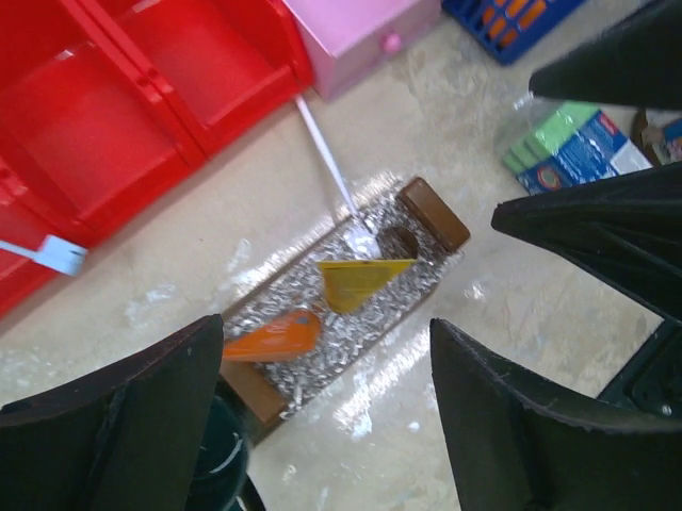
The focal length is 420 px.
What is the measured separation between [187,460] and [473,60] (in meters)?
0.456

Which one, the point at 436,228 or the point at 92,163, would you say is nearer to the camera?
the point at 436,228

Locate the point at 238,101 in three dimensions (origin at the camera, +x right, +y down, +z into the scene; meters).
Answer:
(-0.092, -0.131, 0.345)

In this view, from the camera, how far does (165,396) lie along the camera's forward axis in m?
0.099

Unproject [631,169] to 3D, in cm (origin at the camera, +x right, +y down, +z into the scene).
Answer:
(25.6, -8.0, 37.0)

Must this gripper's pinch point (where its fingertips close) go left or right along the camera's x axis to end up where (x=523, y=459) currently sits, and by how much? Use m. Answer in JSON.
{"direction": "right", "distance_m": 0.039}

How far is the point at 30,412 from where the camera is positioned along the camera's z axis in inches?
2.64

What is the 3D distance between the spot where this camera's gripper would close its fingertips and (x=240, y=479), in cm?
15.2

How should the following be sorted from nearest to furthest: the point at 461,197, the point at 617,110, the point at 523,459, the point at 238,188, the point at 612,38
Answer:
the point at 523,459, the point at 612,38, the point at 238,188, the point at 461,197, the point at 617,110

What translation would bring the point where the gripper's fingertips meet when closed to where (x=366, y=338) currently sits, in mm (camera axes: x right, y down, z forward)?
(21, 30, 139)

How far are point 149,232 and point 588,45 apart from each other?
34.2cm

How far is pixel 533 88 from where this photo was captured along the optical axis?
8.00 inches

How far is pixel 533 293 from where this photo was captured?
411 mm

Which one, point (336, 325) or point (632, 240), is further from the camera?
point (336, 325)

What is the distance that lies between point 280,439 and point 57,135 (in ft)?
1.077

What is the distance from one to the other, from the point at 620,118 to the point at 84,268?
562 millimetres

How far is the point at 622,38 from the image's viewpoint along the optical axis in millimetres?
168

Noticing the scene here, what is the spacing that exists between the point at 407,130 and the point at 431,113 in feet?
0.106

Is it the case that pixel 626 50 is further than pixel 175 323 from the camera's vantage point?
No

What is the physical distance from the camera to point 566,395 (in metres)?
0.081

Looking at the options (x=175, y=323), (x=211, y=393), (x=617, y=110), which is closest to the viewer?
(x=211, y=393)

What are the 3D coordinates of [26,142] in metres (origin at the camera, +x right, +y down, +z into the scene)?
(-0.278, -0.101, 0.354)

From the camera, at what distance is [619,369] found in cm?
41.3

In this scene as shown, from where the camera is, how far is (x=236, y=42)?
39.7 cm

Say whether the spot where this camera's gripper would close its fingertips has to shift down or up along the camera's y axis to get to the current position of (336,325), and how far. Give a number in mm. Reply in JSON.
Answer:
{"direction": "down", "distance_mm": 21}

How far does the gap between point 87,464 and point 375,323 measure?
22.9 centimetres

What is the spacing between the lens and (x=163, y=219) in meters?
0.366
